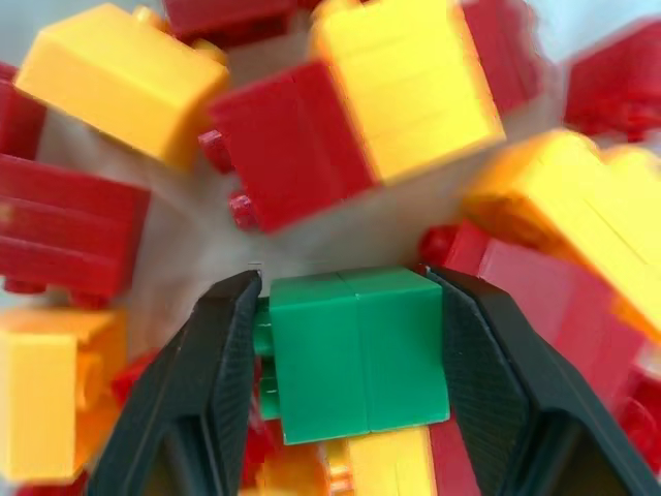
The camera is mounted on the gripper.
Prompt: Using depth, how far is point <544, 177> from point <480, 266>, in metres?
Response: 0.025 m

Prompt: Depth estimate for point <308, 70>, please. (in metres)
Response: 0.086 m

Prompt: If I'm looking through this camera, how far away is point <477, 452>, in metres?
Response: 0.073 m

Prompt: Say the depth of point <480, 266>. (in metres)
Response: 0.096 m

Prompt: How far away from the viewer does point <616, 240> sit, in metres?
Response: 0.095 m

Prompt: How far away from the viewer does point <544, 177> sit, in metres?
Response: 0.093 m

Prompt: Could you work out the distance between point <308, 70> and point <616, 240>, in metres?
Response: 0.081 m

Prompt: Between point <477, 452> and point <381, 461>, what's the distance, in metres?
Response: 0.033 m

